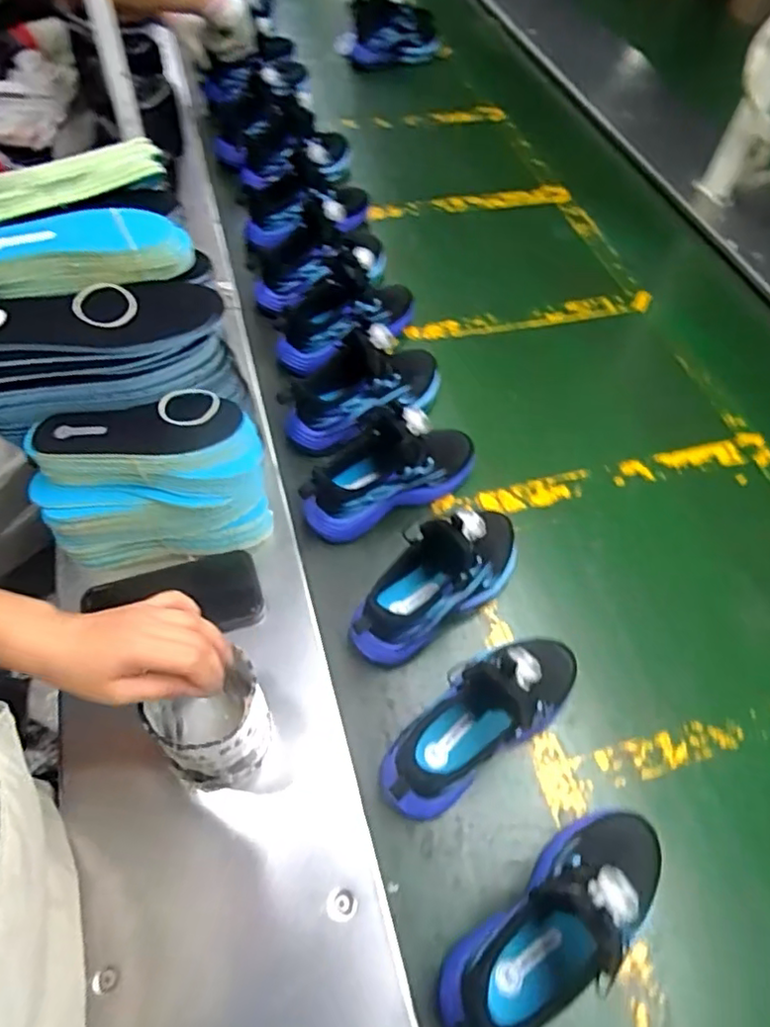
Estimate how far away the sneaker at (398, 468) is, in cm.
66.3
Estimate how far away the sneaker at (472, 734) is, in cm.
51.9
